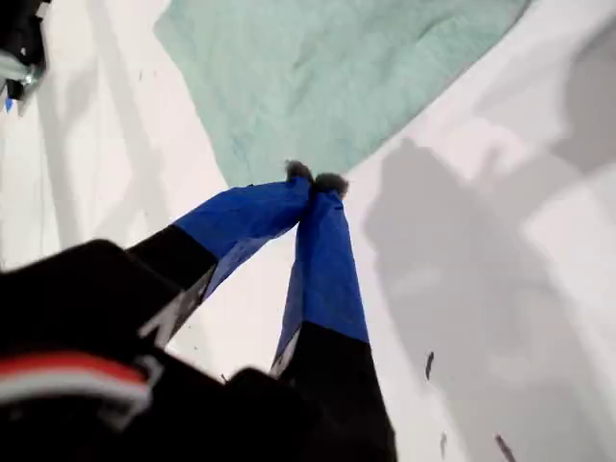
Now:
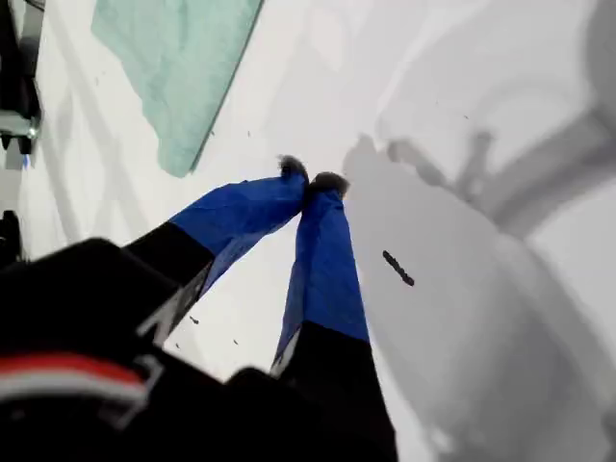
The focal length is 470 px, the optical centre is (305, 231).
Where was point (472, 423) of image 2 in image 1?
out of view
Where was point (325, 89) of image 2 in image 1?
[493, 289]
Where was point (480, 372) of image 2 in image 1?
out of view
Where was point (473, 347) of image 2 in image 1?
out of view
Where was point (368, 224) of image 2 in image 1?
[505, 428]
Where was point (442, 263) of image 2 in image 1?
out of view
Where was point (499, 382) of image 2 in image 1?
out of view
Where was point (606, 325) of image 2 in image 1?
out of view
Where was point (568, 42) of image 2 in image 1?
out of view
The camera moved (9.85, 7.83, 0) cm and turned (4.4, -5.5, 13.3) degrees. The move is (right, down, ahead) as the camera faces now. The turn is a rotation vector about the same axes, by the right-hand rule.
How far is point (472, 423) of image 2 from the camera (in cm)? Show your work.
Same point in image 1: out of view, so can't triangulate
Depth ≈ 16.8 cm
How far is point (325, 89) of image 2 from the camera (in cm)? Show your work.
Same point in image 1: (493, 289)
Lens distortion: small
Corrected for the turn = (493, 289) rotated by (-4.4, 5.5, -13.3) degrees = (563, 276)
Disparity in x = 563 - 325 = 238 px
Pixels from centre = 563 - 305 = 258 px
Depth = (focal length * move right - pixels from centre * move ahead) / disparity = (470 * 9.85 - 258 * 0) / 238 = (4629.5 - 0) / 238 = 4629.5 / 238 = 19.5 cm
